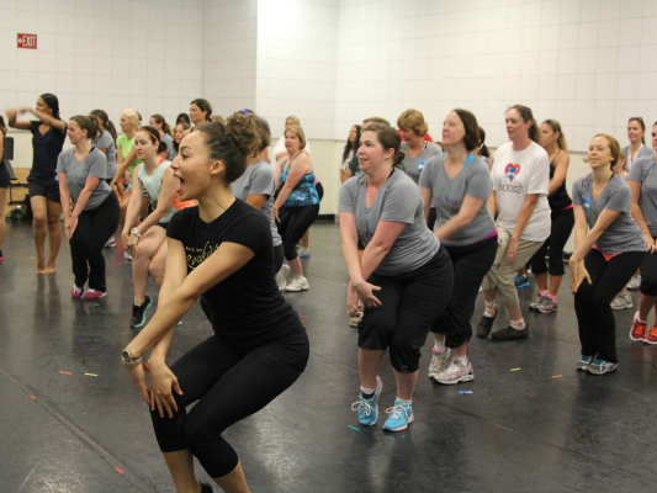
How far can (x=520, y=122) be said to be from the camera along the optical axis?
5.47 metres

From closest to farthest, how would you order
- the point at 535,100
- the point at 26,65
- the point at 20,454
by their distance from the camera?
the point at 20,454 → the point at 535,100 → the point at 26,65

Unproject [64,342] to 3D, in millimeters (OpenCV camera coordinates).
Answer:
(-1922, 696, 5305)

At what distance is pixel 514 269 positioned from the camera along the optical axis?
5.52 m

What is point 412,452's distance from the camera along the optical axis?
3.53 metres

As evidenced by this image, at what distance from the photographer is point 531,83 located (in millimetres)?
9753

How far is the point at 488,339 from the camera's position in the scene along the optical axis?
5.70 metres

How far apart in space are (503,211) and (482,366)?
1.30 meters

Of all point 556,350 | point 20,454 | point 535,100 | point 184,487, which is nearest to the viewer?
point 184,487

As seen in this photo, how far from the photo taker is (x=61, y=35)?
12.2m

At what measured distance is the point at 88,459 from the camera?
11.0ft

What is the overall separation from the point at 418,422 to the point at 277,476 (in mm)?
998

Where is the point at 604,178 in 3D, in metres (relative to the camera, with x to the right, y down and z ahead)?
(1.86, -0.46, 4.83)

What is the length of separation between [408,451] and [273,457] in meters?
0.67

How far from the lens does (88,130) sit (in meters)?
6.83

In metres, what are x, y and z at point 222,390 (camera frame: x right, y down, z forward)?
(-0.37, 0.50, 2.53)

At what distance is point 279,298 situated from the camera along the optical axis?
108 inches

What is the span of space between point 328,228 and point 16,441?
9.16m

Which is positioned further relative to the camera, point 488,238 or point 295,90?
point 295,90

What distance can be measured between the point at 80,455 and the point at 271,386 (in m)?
1.32

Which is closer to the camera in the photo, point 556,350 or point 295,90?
point 556,350

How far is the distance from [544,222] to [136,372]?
397cm

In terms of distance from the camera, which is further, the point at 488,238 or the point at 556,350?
the point at 556,350
